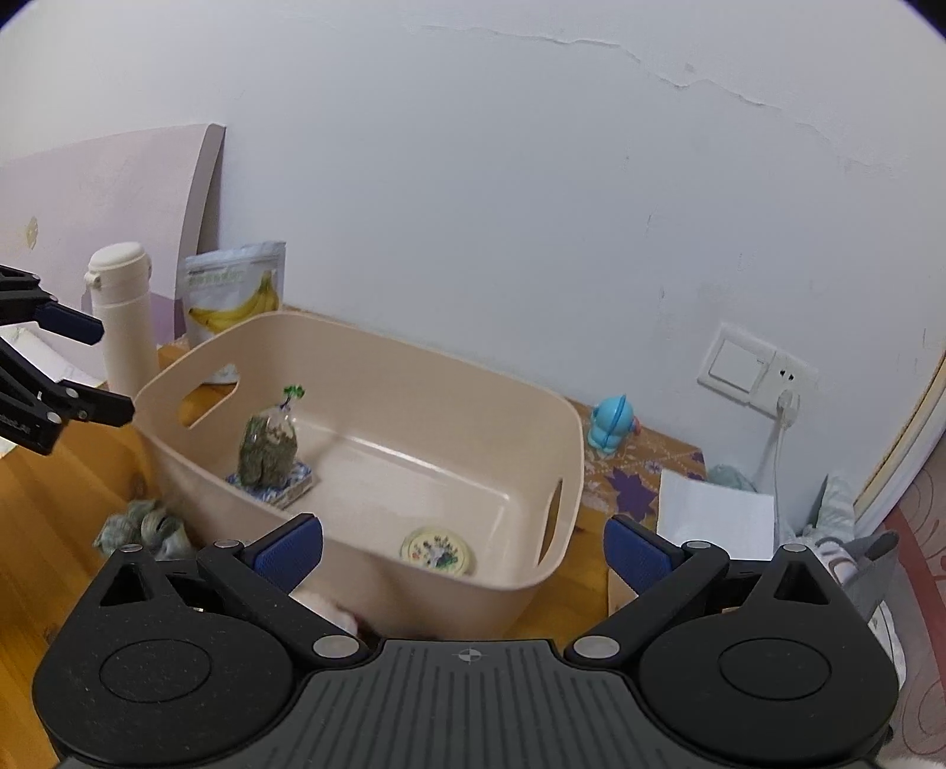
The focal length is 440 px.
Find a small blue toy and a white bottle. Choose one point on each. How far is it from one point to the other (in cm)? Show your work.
Small blue toy: pixel (612, 417), depth ≈ 48.5 cm
White bottle: pixel (119, 271), depth ≈ 28.7 cm
Gap in the image plane ≈ 49.5 cm
Depth gap = 48.5 - 28.7 = 19.8 cm
Distance = √(gap in the image plane² + depth gap²) = √(49.5² + 19.8²) = 53.3 cm
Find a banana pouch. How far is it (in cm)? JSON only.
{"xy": [228, 287], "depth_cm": 41.5}
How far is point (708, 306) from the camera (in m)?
0.49
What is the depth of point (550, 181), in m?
0.47
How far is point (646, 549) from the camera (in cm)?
10.4
